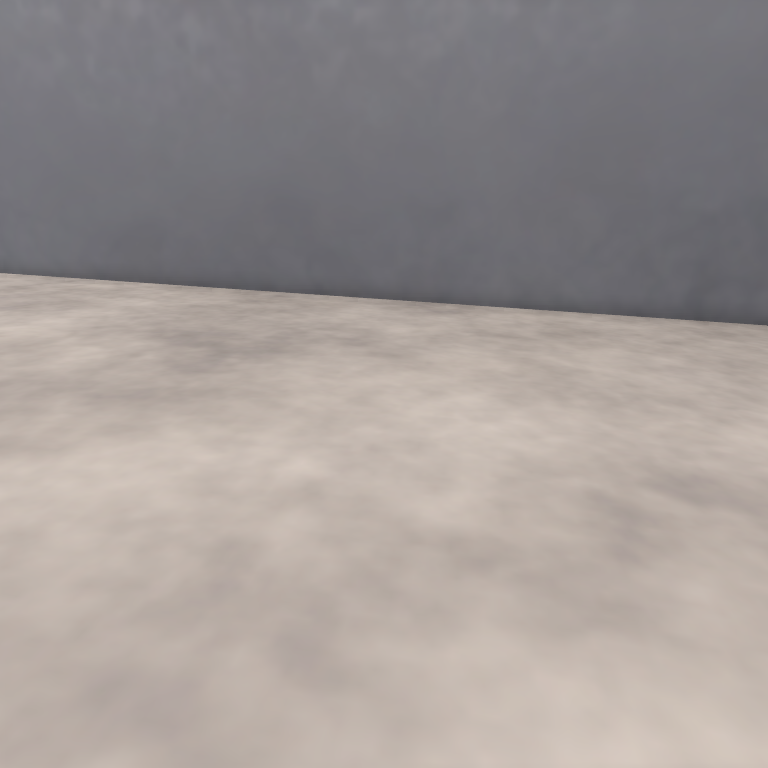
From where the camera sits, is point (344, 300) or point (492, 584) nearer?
point (492, 584)

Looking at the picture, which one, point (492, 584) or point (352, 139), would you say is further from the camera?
point (352, 139)

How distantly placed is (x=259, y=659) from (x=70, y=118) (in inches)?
50.34

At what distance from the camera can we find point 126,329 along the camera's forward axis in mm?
837

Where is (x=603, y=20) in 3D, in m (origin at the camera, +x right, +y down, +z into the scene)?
(0.378, -0.626, 0.967)

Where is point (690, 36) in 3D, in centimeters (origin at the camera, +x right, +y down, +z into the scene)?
(52.1, -59.1, 95.4)

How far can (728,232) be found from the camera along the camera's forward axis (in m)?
1.036

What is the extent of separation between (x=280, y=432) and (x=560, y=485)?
0.241 meters

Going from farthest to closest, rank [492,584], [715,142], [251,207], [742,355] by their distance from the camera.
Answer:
1. [251,207]
2. [715,142]
3. [742,355]
4. [492,584]

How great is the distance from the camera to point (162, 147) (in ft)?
3.781

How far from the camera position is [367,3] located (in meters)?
1.015

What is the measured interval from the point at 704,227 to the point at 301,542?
1.025 meters

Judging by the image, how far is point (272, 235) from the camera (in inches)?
46.15

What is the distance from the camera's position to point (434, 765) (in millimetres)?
212

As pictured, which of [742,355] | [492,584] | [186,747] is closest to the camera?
[186,747]

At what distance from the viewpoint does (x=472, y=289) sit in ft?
3.744

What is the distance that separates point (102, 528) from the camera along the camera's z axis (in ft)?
1.145

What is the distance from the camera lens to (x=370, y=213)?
112.7 centimetres

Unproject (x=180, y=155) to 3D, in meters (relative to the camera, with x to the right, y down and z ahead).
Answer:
(-0.418, -0.469, 1.152)

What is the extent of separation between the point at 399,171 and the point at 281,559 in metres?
0.929

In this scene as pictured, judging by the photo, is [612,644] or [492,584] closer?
[612,644]

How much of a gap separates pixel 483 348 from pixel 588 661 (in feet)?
1.917

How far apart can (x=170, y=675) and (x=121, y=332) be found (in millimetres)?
673
